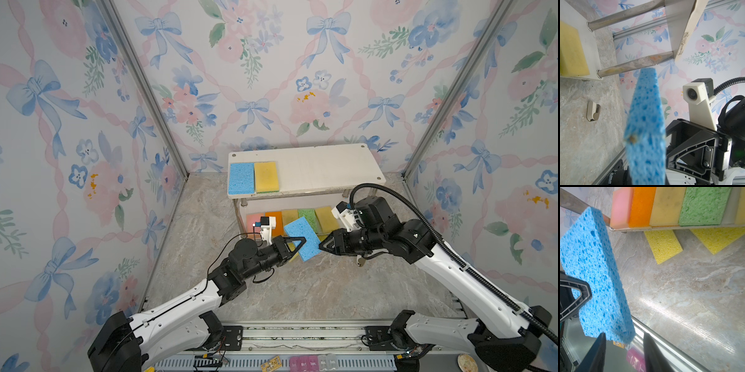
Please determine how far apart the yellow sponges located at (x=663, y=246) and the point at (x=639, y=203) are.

about 12.9 centimeters

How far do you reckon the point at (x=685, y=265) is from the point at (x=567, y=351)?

about 96.8 centimeters

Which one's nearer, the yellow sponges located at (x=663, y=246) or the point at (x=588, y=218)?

the point at (x=588, y=218)

